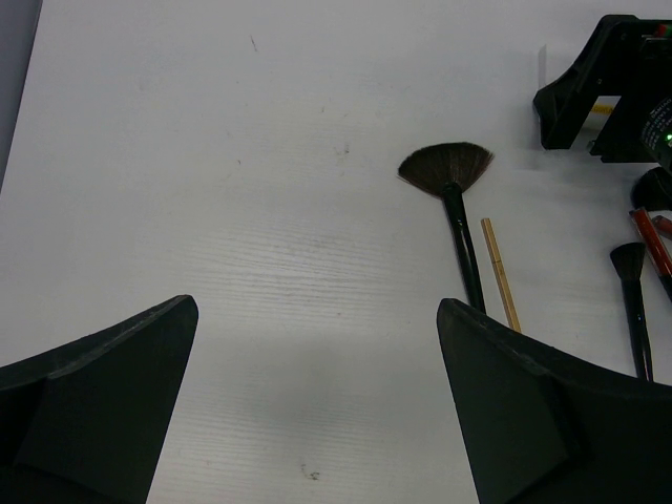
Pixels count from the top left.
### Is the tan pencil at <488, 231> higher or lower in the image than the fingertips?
higher

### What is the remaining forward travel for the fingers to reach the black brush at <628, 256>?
149 millimeters

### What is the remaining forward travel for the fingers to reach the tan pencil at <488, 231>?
167 millimeters

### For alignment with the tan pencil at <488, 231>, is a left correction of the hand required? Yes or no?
no

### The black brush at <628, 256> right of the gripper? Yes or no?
yes

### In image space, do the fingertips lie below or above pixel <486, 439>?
above

